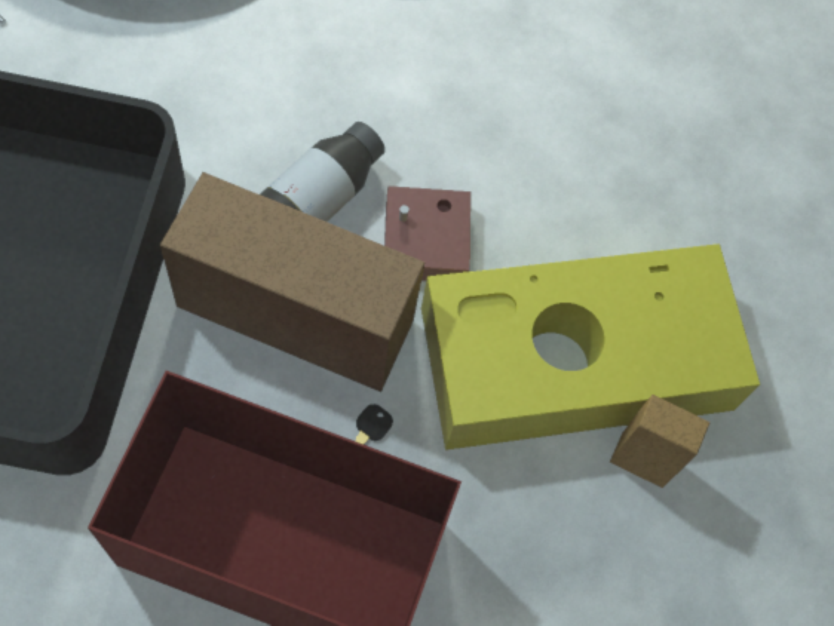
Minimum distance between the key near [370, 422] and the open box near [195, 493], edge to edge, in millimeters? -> 17 mm
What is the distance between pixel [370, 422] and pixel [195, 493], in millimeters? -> 119 mm
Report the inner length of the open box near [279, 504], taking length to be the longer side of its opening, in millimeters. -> 175 mm
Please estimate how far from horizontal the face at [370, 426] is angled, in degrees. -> 1°
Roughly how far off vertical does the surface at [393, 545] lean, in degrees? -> 90°
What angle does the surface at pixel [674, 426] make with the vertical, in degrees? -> 90°
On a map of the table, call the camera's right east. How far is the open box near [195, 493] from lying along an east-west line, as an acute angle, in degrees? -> 20°
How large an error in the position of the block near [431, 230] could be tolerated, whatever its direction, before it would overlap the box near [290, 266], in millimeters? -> 21 mm
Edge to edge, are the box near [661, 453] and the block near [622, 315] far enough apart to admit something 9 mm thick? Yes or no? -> no
